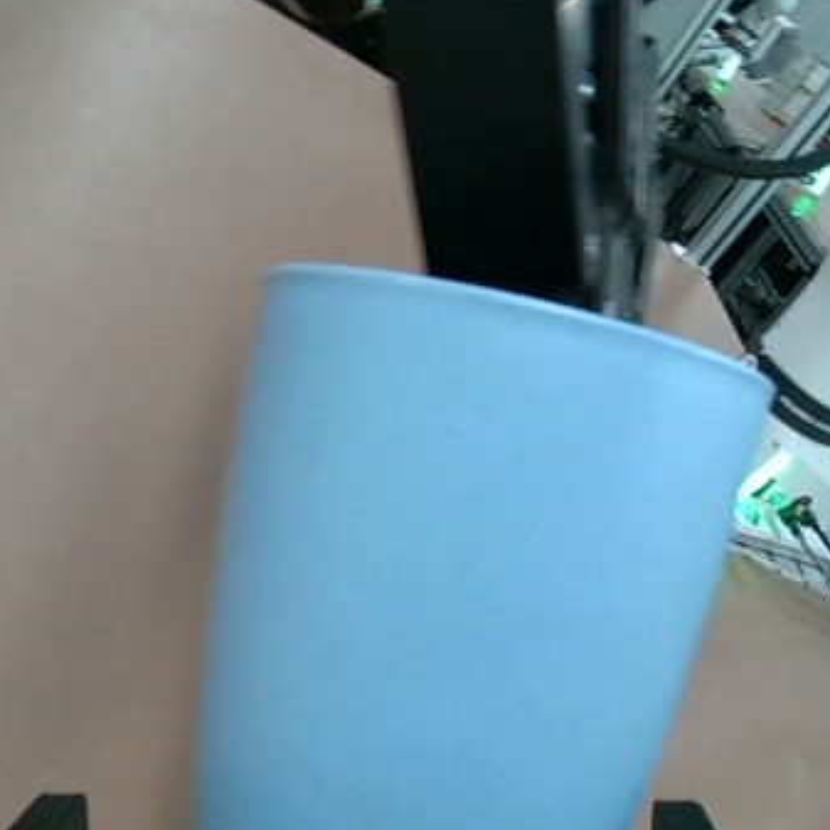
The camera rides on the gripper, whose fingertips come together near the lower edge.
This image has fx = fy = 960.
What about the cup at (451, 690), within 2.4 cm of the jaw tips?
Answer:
No
